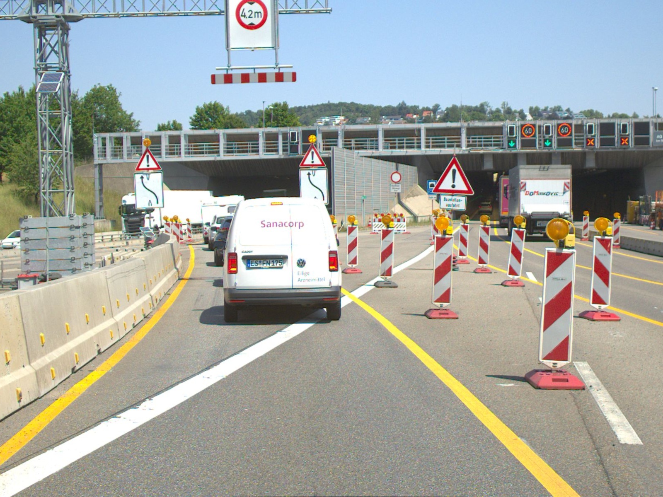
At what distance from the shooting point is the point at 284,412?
11.4 meters

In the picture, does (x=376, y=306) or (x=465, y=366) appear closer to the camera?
(x=465, y=366)

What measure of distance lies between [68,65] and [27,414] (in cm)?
2293

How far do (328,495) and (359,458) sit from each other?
3.61 feet

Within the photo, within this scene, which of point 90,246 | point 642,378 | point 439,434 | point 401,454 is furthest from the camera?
point 90,246

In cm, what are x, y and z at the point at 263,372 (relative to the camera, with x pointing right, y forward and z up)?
(-67, 1414, -122)

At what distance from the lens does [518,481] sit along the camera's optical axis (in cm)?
841

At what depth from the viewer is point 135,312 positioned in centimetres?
1911

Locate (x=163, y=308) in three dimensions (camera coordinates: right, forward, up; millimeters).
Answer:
(-2750, 23215, -978)

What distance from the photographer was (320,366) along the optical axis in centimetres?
1464

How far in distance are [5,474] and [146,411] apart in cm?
285

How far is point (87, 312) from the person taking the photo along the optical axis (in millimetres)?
15036

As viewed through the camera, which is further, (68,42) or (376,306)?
(68,42)

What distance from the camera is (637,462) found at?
9012mm

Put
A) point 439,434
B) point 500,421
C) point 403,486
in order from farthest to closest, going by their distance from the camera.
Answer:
1. point 500,421
2. point 439,434
3. point 403,486

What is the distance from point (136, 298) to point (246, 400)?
27.4 feet

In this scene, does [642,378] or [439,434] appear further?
[642,378]

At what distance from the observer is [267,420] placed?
10889mm

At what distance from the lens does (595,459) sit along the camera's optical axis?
911 cm

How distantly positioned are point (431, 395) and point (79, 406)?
9.93 ft

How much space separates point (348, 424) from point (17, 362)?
267cm

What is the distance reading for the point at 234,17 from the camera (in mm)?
33178

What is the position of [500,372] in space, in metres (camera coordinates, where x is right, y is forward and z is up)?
(1.71, 14.35, -1.24)
